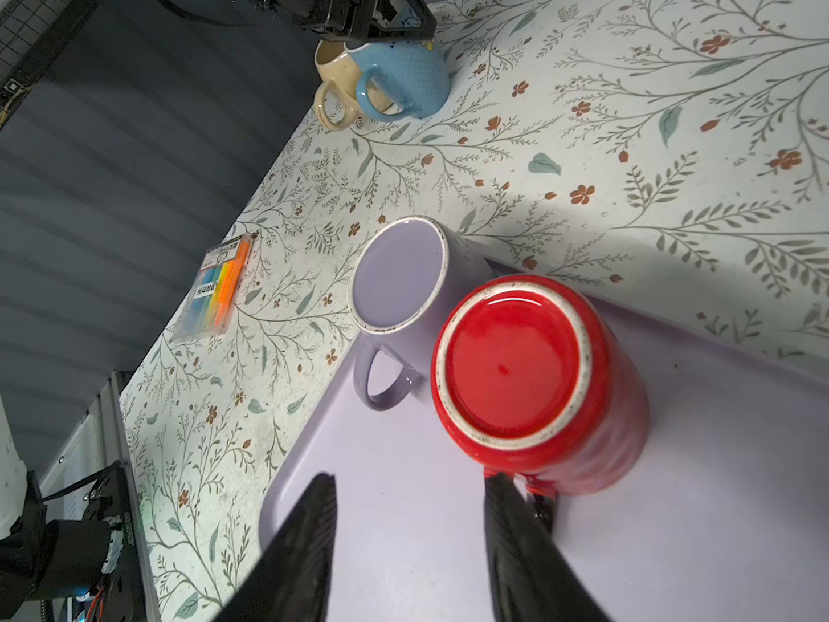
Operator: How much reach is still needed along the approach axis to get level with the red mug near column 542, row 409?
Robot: approximately 49 mm
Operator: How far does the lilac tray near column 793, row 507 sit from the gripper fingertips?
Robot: approximately 176 mm
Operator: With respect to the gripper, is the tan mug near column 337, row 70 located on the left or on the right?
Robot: left
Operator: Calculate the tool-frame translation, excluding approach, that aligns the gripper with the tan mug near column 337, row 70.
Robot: left: 78 mm, up: 85 mm
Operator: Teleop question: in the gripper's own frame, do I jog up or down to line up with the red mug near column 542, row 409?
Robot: down
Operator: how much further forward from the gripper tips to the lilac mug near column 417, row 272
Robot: approximately 134 mm
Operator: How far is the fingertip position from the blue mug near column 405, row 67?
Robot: approximately 368 mm
